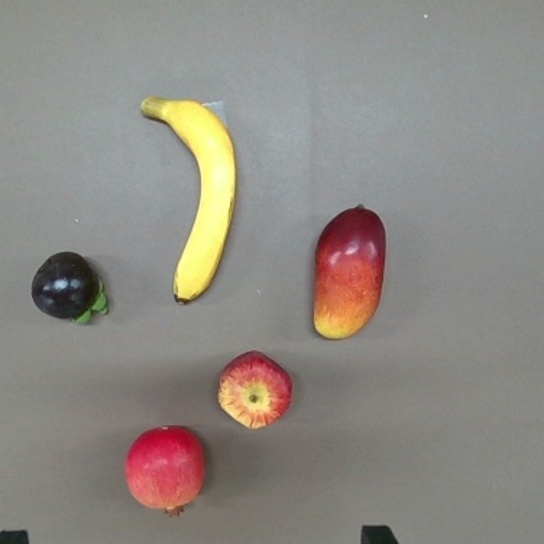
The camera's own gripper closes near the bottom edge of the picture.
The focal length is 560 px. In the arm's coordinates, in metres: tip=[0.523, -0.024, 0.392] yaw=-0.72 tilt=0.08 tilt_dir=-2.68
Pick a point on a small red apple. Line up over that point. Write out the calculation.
Small red apple: at (253, 391)
Where the gripper would land: (237, 324)
Error right in the image ≈ 0.016 m
Error up in the image ≈ -0.051 m
Image right, in the arm's axes = (cos(yaw), sin(yaw)) = (cos(-0.72), sin(-0.72)) = (0.752, -0.659)
Image up, in the arm's axes = (-sin(yaw), cos(yaw)) = (0.659, 0.752)
Move = error right * image right + error up * image up = 0.016 * (0.752, -0.659) + (-0.051) * (0.659, 0.752) = (-0.022, -0.049) m
New position = tip + move = (0.523, -0.024) + (-0.022, -0.049) = (0.501, -0.073) m
Length of the move = sqrt((-0.022)^2 + (-0.049)^2) = 0.054 m
Lined up already (within 0.02 m)? 0.054 >= 0.02, so no
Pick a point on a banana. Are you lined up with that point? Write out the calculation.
Banana: at (198, 128)
Where the gripper would land: (237, 324)
Error right in the image ≈ -0.031 m
Error up in the image ≈ 0.182 m
Image right, in the arm's axes = (cos(yaw), sin(yaw)) = (cos(-0.72), sin(-0.72)) = (0.752, -0.659)
Image up, in the arm's axes = (-sin(yaw), cos(yaw)) = (0.659, 0.752)
Move = error right * image right + error up * image up = -0.031 * (0.752, -0.659) + 0.182 * (0.659, 0.752) = (0.097, 0.157) m
New position = tip + move = (0.523, -0.024) + (0.097, 0.157) = (0.620, 0.133) m
Length of the move = sqrt(0.097^2 + 0.157^2) = 0.185 m
Lined up (within 0.02 m)? 0.185 >= 0.02, so no
